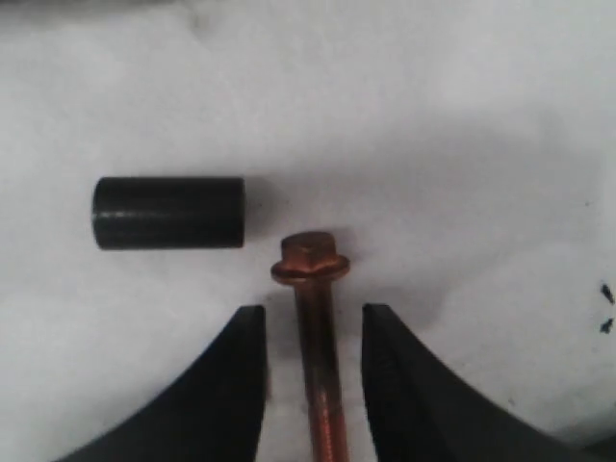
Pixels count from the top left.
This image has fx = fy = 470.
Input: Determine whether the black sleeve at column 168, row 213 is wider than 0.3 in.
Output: yes
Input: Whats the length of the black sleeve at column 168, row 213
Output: 1.5 in
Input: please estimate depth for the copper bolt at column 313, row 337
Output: 5.2 in
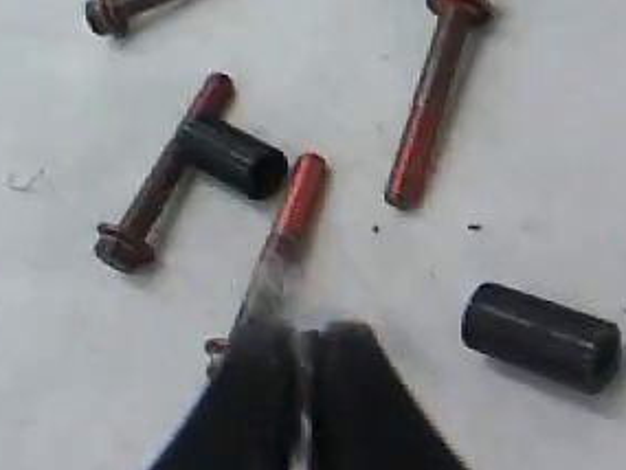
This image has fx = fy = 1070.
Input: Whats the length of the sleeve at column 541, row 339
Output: 1.5 in
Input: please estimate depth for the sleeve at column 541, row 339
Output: 10.2 in
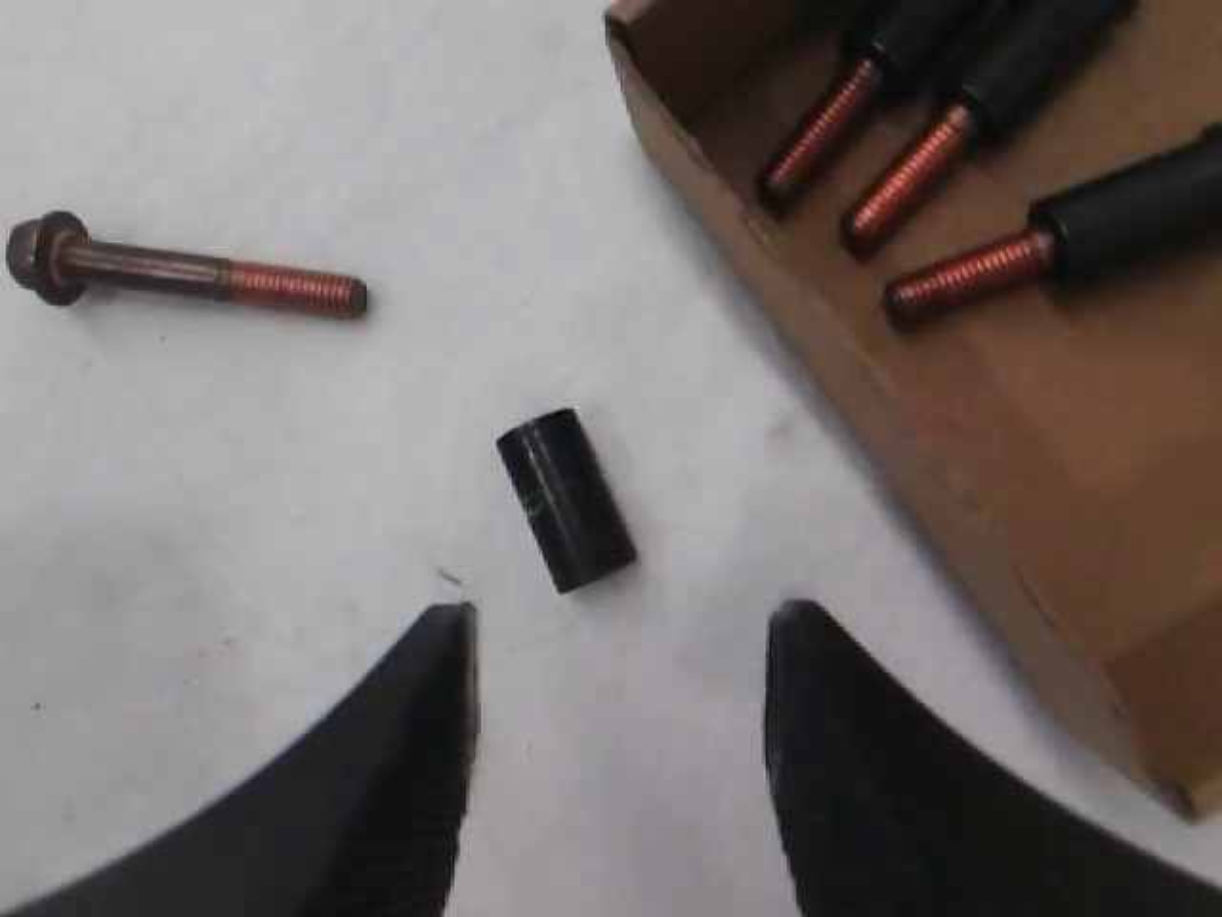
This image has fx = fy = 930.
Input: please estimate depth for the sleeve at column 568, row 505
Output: 7.4 in
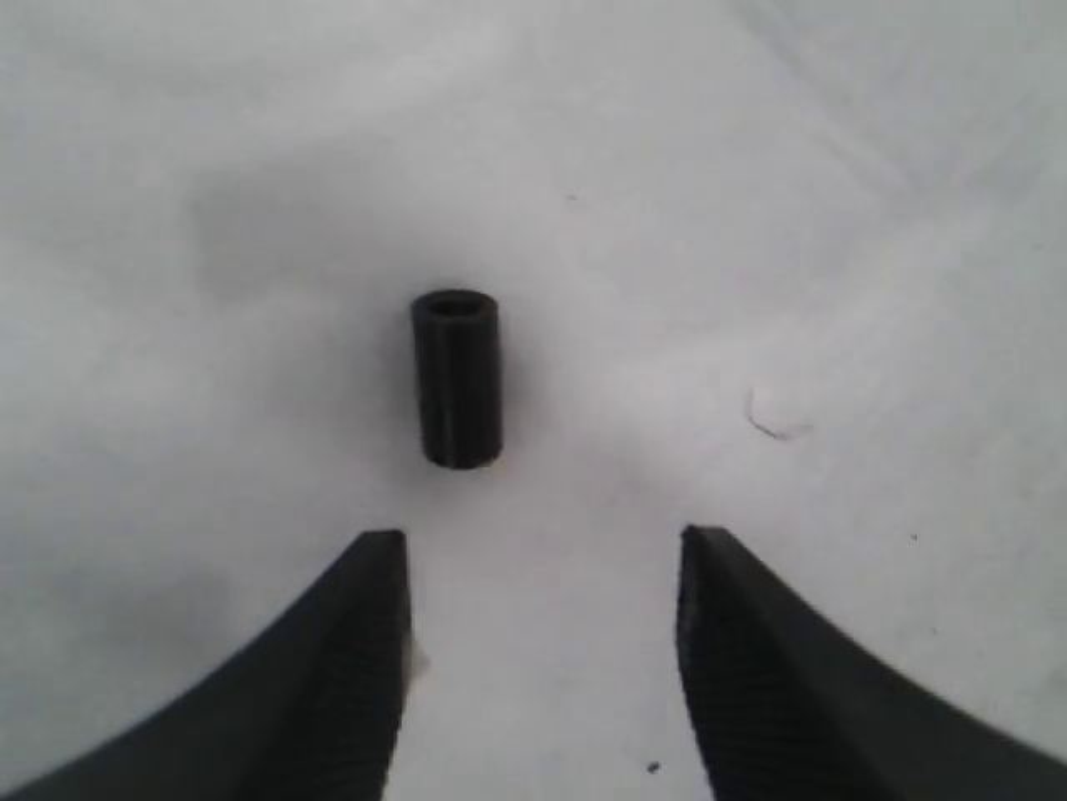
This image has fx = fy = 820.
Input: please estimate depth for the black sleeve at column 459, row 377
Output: 6.7 in
